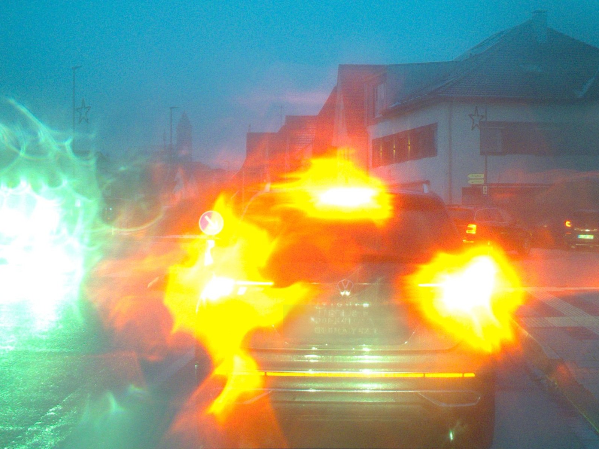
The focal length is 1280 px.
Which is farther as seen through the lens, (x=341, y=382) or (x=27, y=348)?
(x=27, y=348)

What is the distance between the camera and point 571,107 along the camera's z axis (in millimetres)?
66849

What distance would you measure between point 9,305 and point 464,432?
476 inches

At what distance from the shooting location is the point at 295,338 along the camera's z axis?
23.3 feet

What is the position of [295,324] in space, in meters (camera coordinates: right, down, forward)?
(-0.02, 0.55, 7.11)

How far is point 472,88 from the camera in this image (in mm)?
65540

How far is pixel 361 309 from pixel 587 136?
62.0m

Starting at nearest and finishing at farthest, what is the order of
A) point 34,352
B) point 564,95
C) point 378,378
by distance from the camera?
point 378,378
point 34,352
point 564,95

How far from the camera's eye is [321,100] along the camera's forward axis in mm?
7081

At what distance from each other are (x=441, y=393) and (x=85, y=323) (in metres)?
9.90

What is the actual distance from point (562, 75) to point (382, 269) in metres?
64.2

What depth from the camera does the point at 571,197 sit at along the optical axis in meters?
66.7

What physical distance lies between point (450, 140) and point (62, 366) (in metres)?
55.3

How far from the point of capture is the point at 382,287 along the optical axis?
7072 mm

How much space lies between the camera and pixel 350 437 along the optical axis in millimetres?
6985

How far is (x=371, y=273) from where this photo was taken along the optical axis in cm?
709

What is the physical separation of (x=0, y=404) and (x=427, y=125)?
203ft

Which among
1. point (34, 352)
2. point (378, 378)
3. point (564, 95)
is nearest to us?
point (378, 378)

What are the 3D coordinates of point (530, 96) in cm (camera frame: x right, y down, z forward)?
(1192, -657, 6602)

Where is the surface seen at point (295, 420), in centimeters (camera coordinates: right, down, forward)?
(-2, 107, 701)

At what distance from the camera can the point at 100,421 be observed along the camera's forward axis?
8910 mm

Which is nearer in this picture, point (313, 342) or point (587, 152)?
point (313, 342)

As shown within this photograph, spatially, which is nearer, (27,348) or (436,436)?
(436,436)
